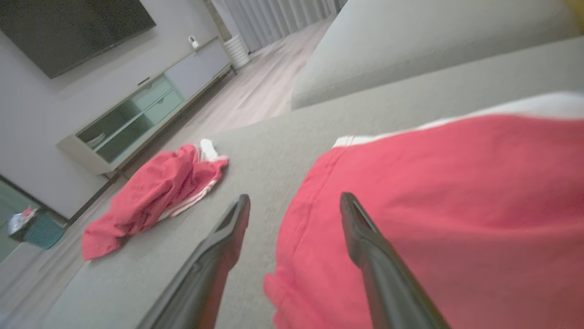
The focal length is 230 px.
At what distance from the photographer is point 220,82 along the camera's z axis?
122.92 inches

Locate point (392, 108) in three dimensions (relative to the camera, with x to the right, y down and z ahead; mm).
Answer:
(116, -86, 259)

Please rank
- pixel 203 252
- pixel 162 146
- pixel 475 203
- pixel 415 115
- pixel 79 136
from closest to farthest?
pixel 203 252 → pixel 475 203 → pixel 415 115 → pixel 79 136 → pixel 162 146

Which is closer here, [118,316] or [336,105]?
[118,316]

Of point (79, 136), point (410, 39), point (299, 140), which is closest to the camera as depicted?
point (299, 140)

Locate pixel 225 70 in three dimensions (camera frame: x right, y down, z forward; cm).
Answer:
(-82.8, -138.9, 277.3)

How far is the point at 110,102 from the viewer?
2.01m

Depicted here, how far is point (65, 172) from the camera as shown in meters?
1.71

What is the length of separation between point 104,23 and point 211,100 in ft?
3.63

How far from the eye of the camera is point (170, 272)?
9.50 inches

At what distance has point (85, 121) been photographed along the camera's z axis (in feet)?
6.04

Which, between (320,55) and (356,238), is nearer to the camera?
(356,238)

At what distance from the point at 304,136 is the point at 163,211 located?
220 millimetres

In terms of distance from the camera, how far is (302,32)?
302.2cm

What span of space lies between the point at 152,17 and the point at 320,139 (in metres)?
3.15

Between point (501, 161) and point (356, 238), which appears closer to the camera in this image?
point (356, 238)

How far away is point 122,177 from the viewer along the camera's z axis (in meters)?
1.95

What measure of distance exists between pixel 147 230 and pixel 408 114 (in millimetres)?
377

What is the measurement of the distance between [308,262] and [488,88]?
0.799 feet

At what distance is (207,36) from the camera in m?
3.01

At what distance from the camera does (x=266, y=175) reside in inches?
10.77

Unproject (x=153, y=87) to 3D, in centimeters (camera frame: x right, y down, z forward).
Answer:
(-125.6, -85.6, 200.5)

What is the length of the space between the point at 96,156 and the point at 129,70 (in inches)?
40.80
